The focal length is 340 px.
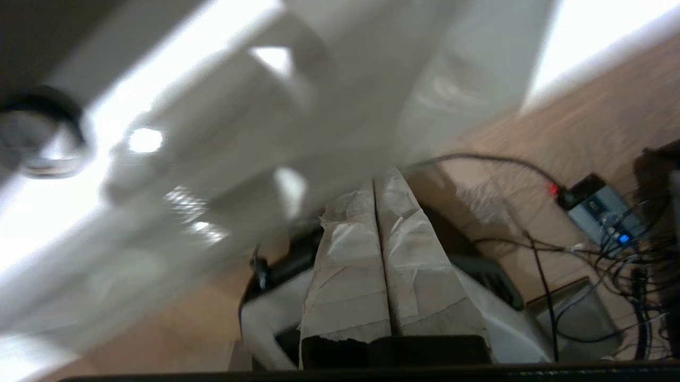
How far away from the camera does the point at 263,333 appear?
0.64m

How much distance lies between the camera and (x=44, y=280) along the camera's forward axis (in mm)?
368

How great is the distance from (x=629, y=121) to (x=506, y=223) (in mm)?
307

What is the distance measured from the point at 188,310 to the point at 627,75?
46.74 inches

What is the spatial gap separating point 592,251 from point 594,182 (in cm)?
20.0

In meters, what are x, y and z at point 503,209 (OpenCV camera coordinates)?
(0.361, 0.042, 0.788)

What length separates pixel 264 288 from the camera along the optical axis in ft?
1.97

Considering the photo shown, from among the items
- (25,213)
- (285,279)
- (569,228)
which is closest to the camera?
(25,213)

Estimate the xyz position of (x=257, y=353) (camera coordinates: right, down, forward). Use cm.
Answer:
(-16.7, 30.9, 65.3)

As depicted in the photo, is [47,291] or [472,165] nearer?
[47,291]

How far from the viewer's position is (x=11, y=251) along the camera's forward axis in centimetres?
34.2

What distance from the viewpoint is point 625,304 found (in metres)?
0.88

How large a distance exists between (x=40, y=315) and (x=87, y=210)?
192mm

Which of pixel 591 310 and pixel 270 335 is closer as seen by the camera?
pixel 270 335

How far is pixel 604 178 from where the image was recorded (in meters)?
0.74

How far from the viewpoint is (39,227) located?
12.83 inches

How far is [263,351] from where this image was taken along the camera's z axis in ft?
2.14
